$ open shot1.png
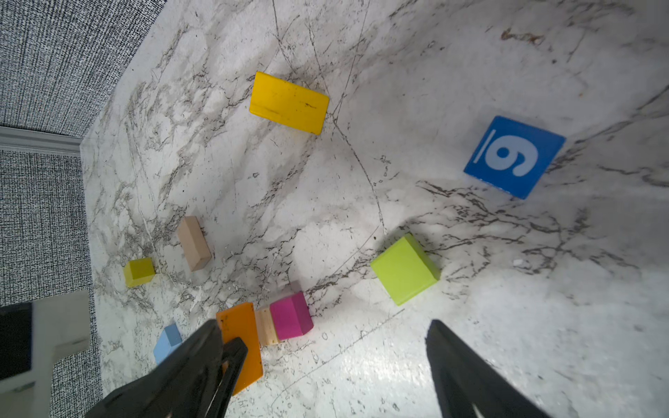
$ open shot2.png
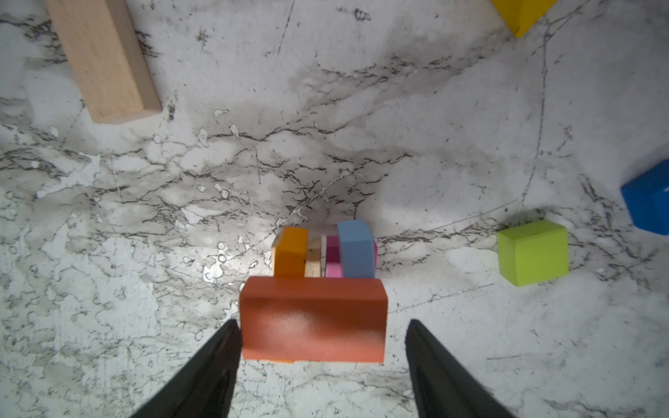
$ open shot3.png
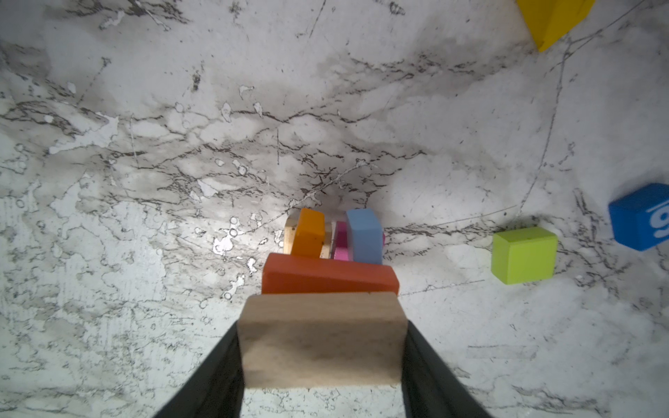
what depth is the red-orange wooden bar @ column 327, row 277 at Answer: 10.1 cm
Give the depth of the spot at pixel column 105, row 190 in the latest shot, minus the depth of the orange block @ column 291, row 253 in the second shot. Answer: 4.3 cm
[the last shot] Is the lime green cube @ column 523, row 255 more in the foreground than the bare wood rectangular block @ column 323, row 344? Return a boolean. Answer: false
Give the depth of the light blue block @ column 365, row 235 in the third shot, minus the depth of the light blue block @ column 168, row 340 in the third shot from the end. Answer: -21.2 cm
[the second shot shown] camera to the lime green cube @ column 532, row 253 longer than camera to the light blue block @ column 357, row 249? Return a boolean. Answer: true
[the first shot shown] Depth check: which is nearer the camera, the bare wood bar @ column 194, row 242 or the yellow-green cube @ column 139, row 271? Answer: the bare wood bar
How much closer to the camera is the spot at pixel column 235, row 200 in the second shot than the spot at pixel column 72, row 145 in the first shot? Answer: 50.1 cm
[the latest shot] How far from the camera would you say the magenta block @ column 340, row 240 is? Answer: 14.4 cm
